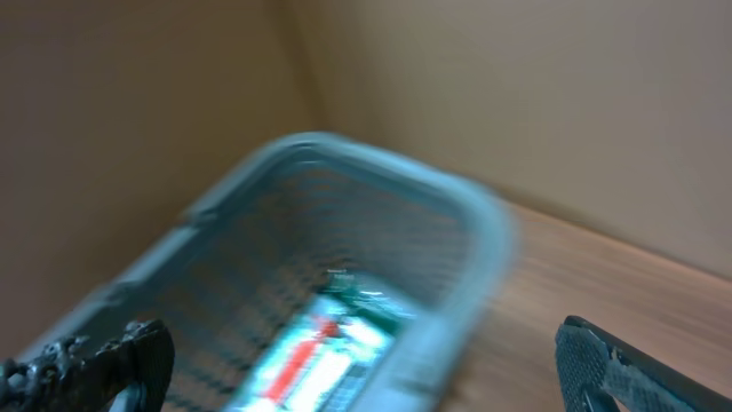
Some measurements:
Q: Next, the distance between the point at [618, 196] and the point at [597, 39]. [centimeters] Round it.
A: Roughly 23 centimeters
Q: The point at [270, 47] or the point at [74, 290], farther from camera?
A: The point at [270, 47]
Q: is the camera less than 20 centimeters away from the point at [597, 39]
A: No
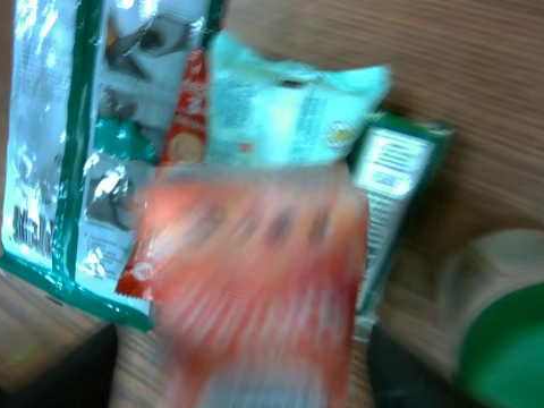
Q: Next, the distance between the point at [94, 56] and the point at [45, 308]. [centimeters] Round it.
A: Roughly 21 centimeters
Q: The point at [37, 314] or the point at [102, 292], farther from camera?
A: The point at [37, 314]
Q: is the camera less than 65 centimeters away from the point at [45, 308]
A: Yes
